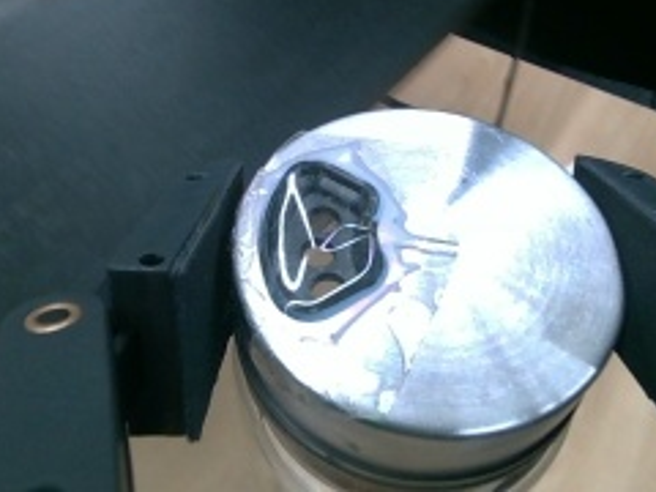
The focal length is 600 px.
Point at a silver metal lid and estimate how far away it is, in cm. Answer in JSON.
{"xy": [430, 274], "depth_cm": 8.0}
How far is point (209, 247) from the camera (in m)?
0.079
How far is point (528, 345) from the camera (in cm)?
7.4
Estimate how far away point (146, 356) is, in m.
0.071
